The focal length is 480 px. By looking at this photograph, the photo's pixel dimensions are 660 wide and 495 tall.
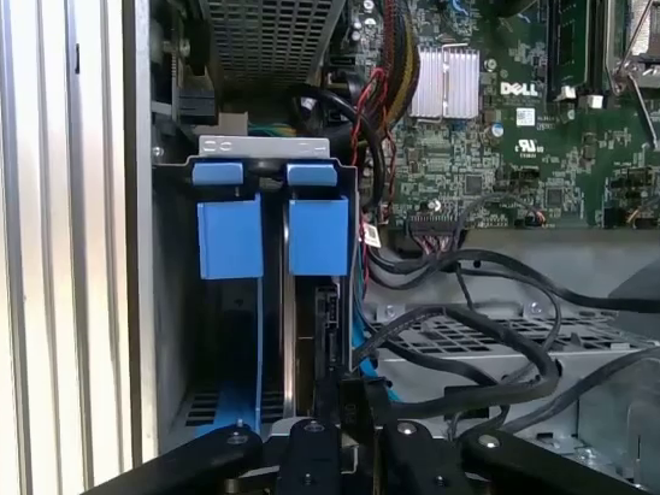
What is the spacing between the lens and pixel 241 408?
216 millimetres

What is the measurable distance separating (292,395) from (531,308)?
0.226 m

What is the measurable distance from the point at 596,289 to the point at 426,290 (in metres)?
0.129

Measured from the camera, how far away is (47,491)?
296 millimetres

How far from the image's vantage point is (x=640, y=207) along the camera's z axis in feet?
1.110

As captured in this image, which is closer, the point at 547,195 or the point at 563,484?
the point at 563,484

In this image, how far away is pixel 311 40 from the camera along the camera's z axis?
0.678ft

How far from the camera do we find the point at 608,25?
0.325 meters

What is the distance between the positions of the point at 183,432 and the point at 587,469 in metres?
0.148

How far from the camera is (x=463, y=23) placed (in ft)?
1.015

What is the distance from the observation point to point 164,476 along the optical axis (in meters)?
0.093

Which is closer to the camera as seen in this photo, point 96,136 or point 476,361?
point 476,361

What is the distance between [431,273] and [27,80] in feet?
0.929

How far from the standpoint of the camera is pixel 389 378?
0.231 metres

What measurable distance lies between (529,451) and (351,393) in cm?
5.6

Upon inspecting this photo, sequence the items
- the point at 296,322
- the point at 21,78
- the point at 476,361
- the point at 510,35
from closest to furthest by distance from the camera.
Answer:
the point at 296,322 < the point at 476,361 < the point at 21,78 < the point at 510,35

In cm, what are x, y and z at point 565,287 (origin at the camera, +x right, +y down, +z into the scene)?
(16.8, 2.8, 34.5)

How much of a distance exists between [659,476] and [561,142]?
0.211 metres

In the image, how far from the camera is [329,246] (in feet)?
0.544

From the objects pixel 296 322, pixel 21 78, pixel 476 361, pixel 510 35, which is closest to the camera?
pixel 296 322

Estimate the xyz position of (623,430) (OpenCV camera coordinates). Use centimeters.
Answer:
(13.2, 8.3, 21.7)

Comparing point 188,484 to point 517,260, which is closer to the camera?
point 188,484

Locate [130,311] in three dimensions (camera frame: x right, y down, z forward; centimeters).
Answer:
(-6.3, 2.0, 14.8)
